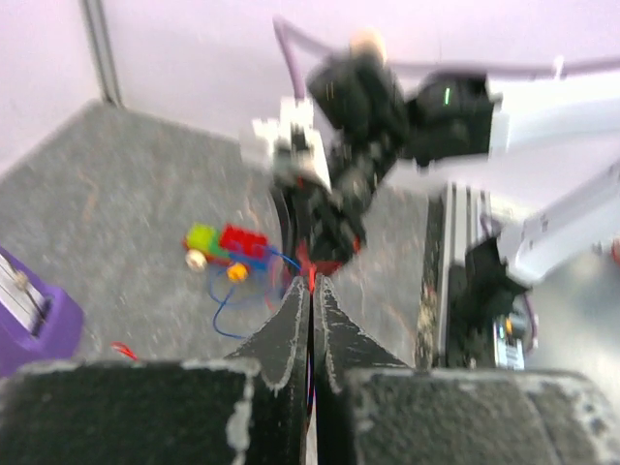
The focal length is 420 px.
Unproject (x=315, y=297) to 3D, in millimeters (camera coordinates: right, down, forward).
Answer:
(2, 19, 121)

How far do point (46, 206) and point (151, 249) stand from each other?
0.616 feet

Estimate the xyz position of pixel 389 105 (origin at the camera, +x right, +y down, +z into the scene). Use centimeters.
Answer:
(7.1, -11.4, 37.0)

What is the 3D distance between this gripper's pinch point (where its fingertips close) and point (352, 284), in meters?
0.511

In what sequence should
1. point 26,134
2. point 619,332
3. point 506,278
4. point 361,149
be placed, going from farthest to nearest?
point 26,134
point 619,332
point 506,278
point 361,149

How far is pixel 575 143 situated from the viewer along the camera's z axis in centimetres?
72.4

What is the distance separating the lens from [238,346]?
1.829ft

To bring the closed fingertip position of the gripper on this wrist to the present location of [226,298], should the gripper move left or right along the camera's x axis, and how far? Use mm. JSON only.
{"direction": "left", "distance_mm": 120}

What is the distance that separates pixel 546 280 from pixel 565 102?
0.458 m

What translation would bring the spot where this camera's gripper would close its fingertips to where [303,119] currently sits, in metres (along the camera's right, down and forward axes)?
(-0.005, -0.108, 0.176)

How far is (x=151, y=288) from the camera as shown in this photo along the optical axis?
1.945ft

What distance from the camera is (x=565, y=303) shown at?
68.9 centimetres

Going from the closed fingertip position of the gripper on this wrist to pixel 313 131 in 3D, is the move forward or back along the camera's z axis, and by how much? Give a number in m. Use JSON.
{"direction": "forward", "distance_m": 0.187}

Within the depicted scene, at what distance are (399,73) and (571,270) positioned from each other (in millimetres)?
468

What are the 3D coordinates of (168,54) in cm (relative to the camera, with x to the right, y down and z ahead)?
(-27.1, -34.0, 79.8)

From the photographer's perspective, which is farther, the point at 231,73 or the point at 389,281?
the point at 231,73

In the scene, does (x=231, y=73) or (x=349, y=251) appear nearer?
(x=349, y=251)

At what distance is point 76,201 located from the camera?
26.58 inches

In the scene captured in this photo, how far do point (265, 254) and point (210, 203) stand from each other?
6.90 inches

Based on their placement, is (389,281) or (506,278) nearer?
(506,278)

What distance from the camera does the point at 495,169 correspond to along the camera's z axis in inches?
31.63

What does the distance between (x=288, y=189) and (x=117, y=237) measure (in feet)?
1.254

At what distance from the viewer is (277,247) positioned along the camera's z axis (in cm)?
67.9

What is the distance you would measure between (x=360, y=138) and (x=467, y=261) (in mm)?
282

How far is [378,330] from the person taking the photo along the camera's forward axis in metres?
0.605

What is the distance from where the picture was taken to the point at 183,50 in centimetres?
78.5

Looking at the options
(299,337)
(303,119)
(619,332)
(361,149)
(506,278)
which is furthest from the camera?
(619,332)
